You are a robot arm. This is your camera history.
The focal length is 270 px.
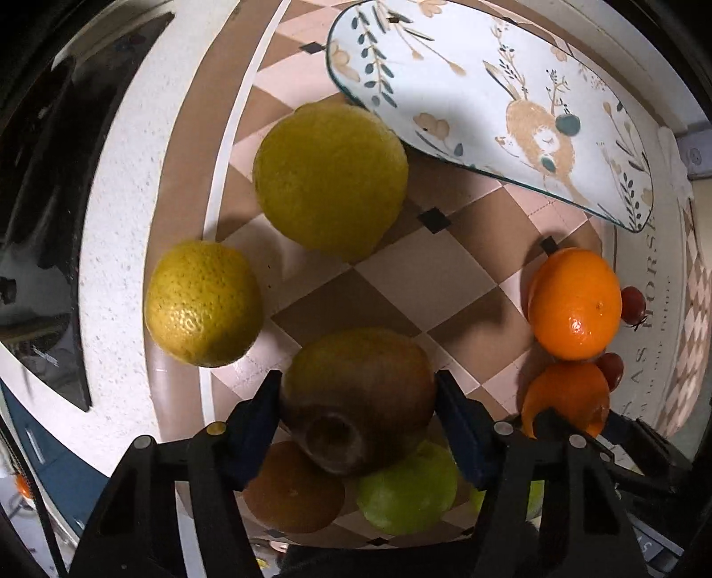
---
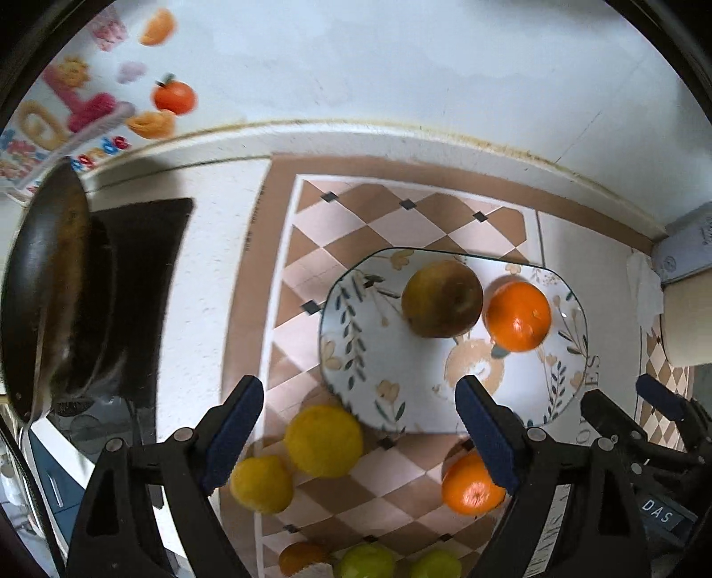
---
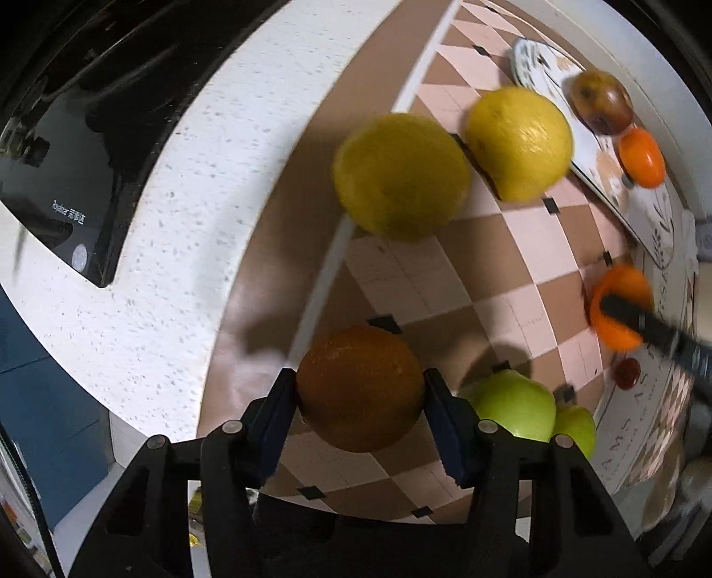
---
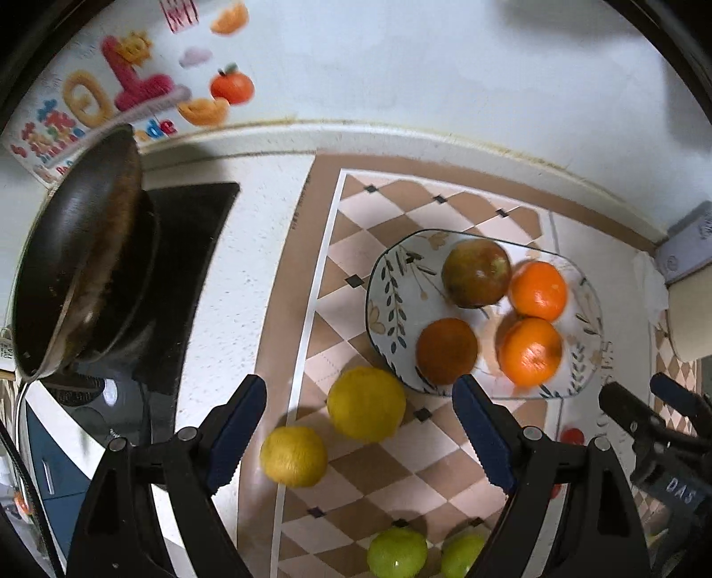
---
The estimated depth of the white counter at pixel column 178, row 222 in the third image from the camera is 4.5 inches.
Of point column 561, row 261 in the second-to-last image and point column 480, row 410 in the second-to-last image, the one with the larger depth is point column 561, row 261 in the second-to-last image.
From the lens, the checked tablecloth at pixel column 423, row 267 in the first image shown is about 4.2 inches away.
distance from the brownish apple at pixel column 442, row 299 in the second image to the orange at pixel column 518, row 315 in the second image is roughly 2.8 inches
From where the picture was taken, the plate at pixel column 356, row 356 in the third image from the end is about 9.1 inches away.
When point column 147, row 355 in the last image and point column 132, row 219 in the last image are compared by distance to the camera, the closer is point column 132, row 219 in the last image.
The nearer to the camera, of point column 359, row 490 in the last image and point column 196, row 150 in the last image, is point column 359, row 490 in the last image.
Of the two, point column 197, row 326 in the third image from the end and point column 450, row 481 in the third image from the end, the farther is point column 197, row 326 in the third image from the end.
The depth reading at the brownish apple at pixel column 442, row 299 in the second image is 7.3 inches.
